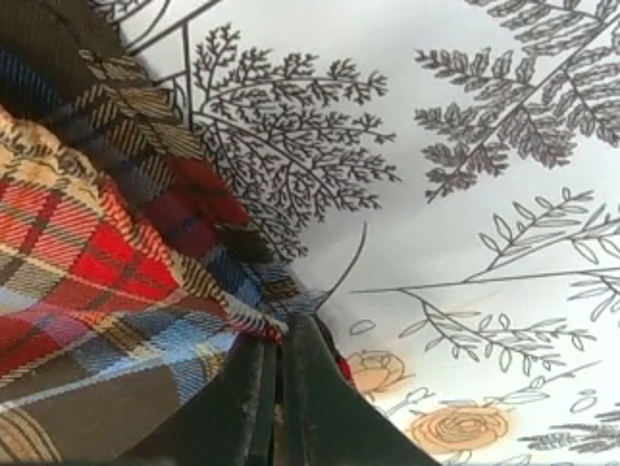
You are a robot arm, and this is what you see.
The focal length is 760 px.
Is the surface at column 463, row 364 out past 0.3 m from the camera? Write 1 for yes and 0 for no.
0
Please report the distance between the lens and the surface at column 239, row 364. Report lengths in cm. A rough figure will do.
about 11 cm
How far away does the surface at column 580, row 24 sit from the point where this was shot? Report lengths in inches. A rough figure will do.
about 5 in
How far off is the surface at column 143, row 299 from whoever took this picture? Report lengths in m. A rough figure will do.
about 0.15 m
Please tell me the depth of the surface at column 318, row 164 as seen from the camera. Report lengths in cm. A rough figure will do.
about 14 cm
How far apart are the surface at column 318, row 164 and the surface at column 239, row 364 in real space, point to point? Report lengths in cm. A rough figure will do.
about 4 cm
